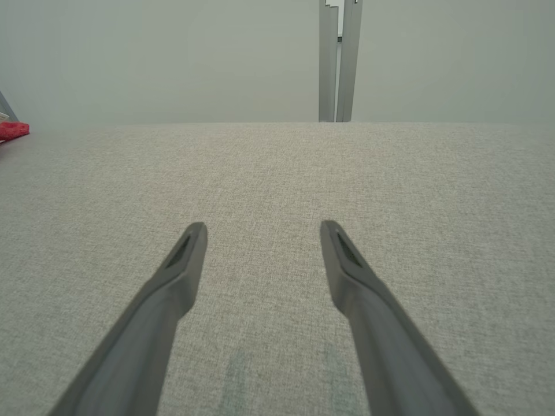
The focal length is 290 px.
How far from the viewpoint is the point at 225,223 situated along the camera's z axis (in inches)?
8.79

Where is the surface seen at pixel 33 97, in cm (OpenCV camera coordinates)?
(-71.9, -32.9, 76.5)

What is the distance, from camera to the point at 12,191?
0.293m

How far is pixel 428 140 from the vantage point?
1.031ft

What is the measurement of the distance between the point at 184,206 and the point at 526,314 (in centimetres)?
23.7

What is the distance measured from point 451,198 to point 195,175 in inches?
8.84

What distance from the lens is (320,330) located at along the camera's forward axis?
0.514 feet

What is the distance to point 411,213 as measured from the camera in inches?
8.62

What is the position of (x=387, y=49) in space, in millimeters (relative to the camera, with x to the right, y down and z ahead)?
(211, -306, 561)

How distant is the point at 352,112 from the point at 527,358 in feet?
1.924

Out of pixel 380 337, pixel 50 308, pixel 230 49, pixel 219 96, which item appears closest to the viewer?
pixel 380 337

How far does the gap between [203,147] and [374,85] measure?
1.433ft

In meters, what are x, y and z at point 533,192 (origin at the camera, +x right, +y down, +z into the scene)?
(0.199, -0.012, 0.232)

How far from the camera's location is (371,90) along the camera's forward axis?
61.4 centimetres

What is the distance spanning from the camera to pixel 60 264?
0.203m

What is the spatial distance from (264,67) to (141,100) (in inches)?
13.58

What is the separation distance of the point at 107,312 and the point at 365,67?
2.020 feet

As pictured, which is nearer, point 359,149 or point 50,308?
point 50,308

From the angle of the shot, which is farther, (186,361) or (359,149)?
(359,149)

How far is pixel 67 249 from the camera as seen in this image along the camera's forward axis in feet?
0.703

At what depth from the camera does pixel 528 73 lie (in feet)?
1.779

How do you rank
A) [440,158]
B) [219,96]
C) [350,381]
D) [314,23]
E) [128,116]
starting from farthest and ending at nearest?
[128,116] > [219,96] > [314,23] > [440,158] > [350,381]
